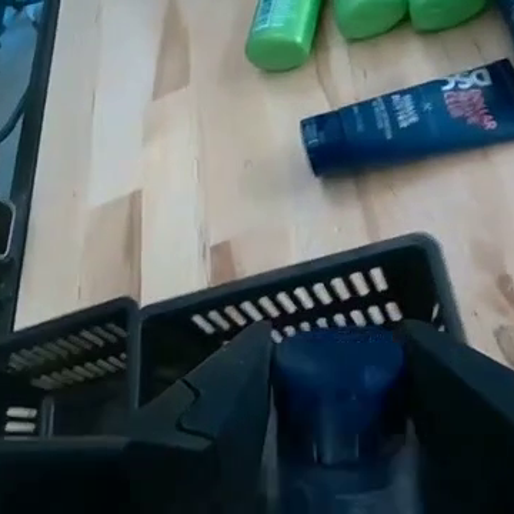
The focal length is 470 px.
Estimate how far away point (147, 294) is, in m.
0.245
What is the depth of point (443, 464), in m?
0.082
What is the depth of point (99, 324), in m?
0.181
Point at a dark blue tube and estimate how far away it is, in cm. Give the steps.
Pixel: (466, 112)
Endpoints: (409, 88), (429, 154)
Span in the image = √((429 - 409)² + (154 - 88)²) = 69 px
True span ≈ 3.2 cm
Distance from the camera = focal length × true span / span in the image = 470 × 3.2 / 69 = 21.8 cm
